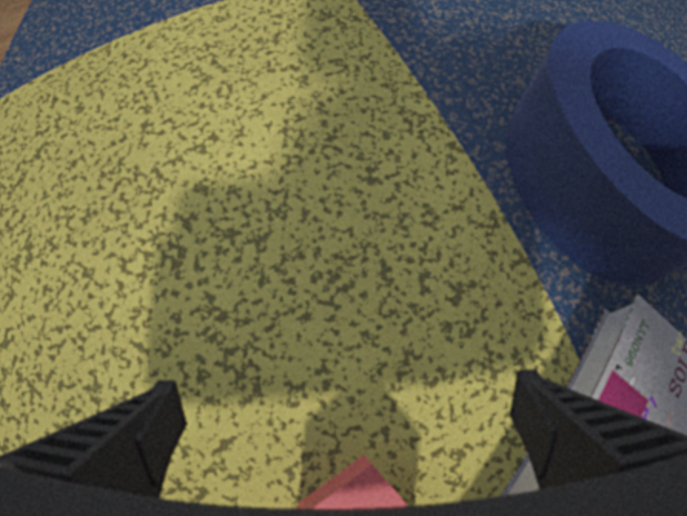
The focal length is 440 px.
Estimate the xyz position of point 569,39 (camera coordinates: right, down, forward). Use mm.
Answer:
(90, -89, 144)

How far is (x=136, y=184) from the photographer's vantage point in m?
0.166

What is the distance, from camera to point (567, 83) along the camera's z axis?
0.440 ft

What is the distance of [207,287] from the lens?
152mm

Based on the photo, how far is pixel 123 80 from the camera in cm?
18.6

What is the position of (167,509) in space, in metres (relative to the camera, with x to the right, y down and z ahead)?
(-0.025, 0.036, 0.051)

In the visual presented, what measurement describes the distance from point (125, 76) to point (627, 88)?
9.72 inches

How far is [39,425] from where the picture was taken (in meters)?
0.130

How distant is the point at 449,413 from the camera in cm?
14.0

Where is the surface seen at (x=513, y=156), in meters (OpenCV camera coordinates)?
(0.071, -0.043, 0.171)

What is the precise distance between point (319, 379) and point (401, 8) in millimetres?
194

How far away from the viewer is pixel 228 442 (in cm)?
13.4

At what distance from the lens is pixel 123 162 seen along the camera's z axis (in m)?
0.169

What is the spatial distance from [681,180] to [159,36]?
0.904 ft

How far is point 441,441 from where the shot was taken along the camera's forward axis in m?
0.137

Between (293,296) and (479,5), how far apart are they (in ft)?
0.651
